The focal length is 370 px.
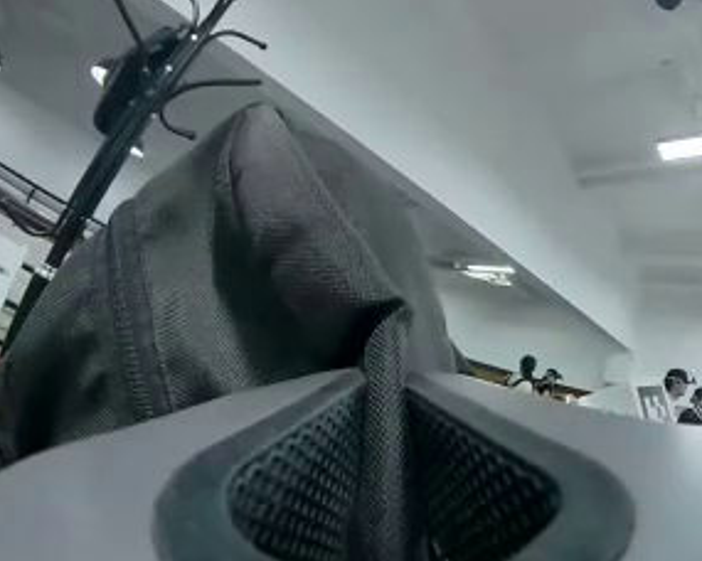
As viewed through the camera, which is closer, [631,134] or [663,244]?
[631,134]

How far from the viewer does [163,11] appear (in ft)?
4.946

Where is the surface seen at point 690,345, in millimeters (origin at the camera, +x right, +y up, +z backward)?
(4437, -1131, -3950)

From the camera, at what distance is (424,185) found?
2.351 metres

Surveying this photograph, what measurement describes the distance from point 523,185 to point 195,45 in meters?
2.947

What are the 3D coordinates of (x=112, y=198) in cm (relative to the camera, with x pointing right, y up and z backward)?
(-446.0, 133.6, -624.2)

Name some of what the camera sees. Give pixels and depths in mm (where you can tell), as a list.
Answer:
- black coat rack [173,65]: 635 mm
- black strap [390,517]
- bag [195,274]

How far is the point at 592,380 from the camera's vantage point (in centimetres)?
469.1

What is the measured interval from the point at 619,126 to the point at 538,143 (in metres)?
0.776

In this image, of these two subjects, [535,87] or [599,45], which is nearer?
[599,45]

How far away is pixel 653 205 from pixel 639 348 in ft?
7.571

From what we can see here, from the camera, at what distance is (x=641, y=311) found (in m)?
4.551

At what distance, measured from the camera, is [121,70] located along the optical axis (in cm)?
59.1

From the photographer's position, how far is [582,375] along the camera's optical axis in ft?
15.681

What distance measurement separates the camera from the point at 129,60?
593mm

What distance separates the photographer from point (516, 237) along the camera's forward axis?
2917mm

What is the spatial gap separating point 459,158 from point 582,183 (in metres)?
1.956

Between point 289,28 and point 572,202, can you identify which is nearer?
point 289,28
